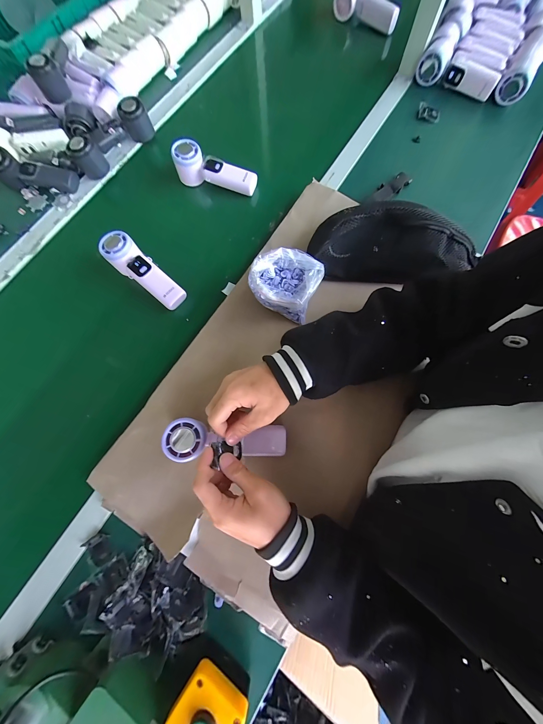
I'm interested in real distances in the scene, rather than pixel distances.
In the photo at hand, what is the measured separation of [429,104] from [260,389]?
0.748 meters

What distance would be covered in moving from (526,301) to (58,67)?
2.937 feet

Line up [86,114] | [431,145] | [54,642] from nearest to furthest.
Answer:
[54,642] < [86,114] < [431,145]

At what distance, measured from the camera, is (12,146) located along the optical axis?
0.523 meters

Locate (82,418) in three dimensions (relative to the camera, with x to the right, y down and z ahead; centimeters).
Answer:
(-45.5, 13.7, 60.9)

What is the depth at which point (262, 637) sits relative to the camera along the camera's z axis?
0.330 metres

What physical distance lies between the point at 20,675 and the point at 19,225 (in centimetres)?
71.0

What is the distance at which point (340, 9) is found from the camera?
0.637 metres

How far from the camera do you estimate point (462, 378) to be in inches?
9.19

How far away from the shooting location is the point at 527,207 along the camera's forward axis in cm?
125.7

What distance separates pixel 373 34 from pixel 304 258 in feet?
2.471

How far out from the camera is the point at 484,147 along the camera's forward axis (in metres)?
0.657

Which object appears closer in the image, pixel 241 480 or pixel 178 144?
pixel 241 480

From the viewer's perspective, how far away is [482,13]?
0.576 m

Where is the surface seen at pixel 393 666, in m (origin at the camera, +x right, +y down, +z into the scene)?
(0.119, 0.298, 0.247)

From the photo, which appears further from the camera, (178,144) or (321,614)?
(178,144)

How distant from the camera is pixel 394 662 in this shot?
0.811ft

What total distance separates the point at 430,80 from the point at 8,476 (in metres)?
1.232

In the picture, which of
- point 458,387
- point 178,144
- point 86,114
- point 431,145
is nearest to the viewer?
point 458,387

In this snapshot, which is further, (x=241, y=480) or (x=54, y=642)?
(x=54, y=642)

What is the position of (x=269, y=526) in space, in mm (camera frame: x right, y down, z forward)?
(-2, 170, 262)

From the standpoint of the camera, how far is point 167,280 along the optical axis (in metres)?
0.441

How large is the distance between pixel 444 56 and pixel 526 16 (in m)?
0.243
